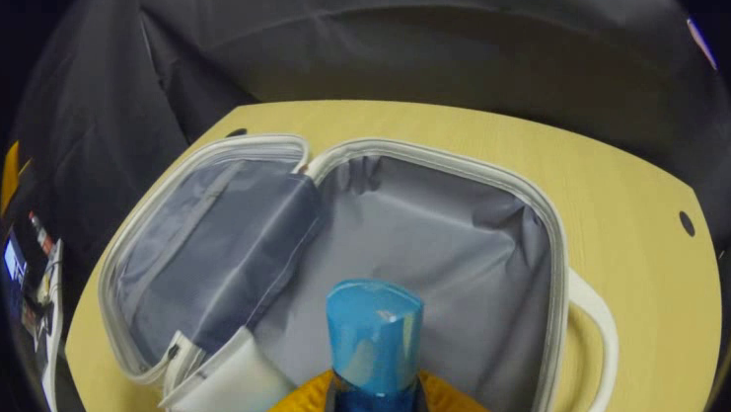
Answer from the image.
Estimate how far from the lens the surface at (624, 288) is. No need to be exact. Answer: Looks like 243 millimetres.
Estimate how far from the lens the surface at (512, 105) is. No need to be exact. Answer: Looks like 543 millimetres.
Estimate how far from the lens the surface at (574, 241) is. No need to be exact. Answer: Looks like 297 millimetres.
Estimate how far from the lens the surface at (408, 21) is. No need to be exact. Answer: Looks like 477 millimetres.
